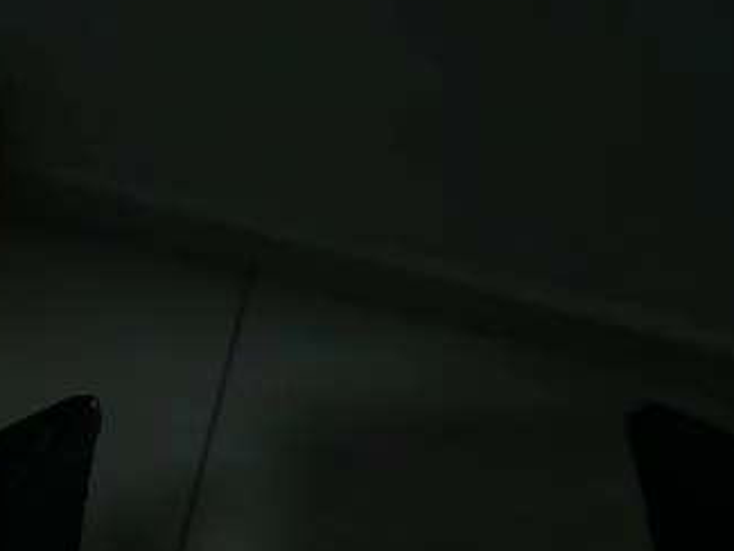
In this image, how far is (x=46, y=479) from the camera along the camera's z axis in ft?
0.286

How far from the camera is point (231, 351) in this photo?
66.4 cm

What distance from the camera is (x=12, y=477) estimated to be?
0.272ft

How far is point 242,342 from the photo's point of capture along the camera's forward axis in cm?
66.7

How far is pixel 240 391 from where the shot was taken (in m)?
0.656

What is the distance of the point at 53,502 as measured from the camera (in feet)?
0.292

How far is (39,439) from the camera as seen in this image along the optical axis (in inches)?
3.60
